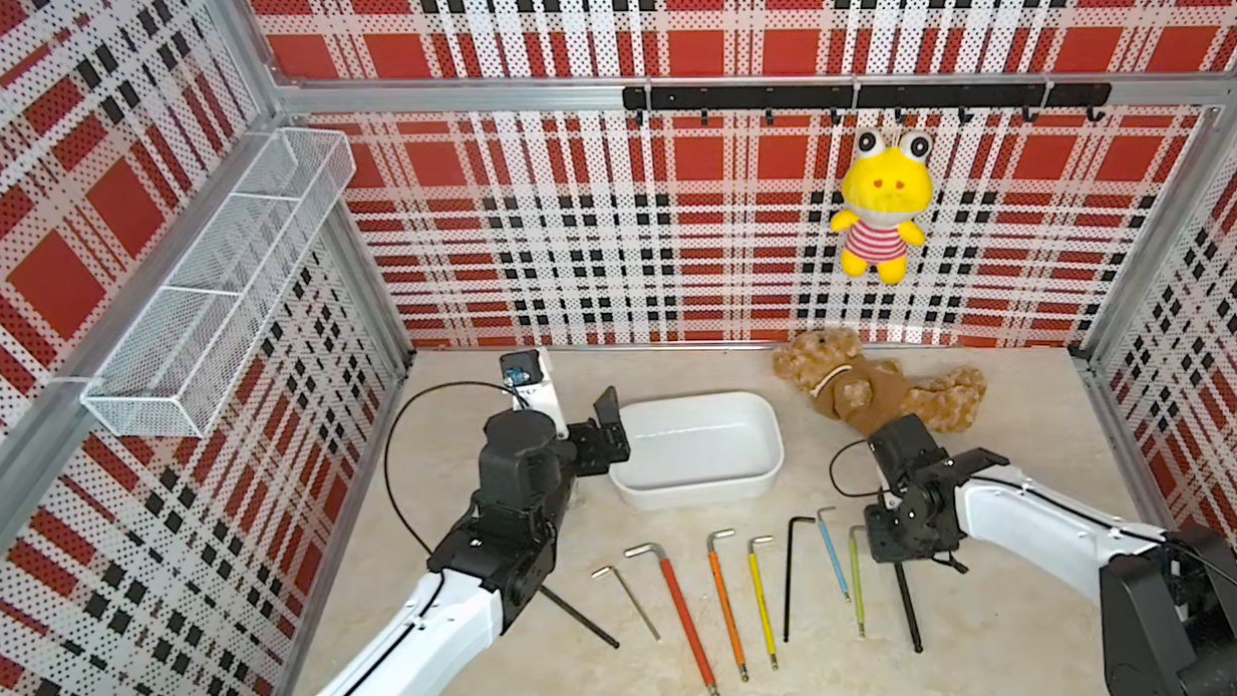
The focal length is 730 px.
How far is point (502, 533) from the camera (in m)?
0.63
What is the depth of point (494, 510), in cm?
61.7
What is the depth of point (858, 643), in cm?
92.2
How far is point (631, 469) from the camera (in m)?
1.08
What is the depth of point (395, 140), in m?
0.98
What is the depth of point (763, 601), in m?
0.95
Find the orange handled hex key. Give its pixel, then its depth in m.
(726, 604), 0.944 m
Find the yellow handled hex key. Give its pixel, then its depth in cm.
(760, 592), 95.9 cm
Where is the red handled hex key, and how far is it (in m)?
(673, 587), 0.959 m
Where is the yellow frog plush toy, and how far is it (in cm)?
(886, 184), 93.0 cm
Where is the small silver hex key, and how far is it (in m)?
(607, 568), 0.977 m
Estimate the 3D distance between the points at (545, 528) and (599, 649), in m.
0.33
